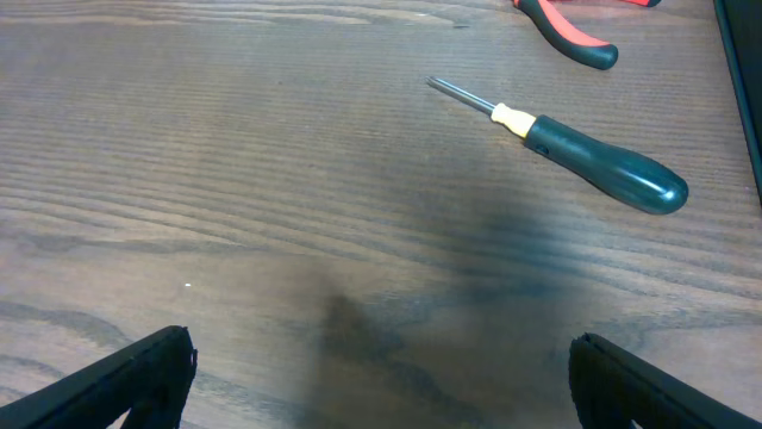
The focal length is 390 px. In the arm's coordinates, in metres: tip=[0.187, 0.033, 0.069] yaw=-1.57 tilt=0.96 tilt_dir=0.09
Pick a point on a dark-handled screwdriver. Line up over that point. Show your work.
Dark-handled screwdriver: at (623, 172)
Going straight down, the gripper lands at: (405, 384)
Gap right in the image ≈ 0.105 m
Gap up in the image ≈ 0.089 m
Image right, in the arm's axes = (cos(yaw), sin(yaw)) = (cos(-1.57), sin(-1.57)) = (0.001, -1.000)
Image up, in the arm's axes = (-sin(yaw), cos(yaw)) = (1.000, 0.001)
Move = gap right × image right + gap up × image up = 0.105 × (0.001, -1.000) + 0.089 × (1.000, 0.001) = (0.089, -0.105) m
Goal = tip + move = (0.187, 0.033) + (0.089, -0.105) = (0.276, -0.072) m
Length of the move = √(0.089² + (-0.105)²) = 0.138 m
Already lined up (within 0.02 m)? 0.138 ≥ 0.02, so no
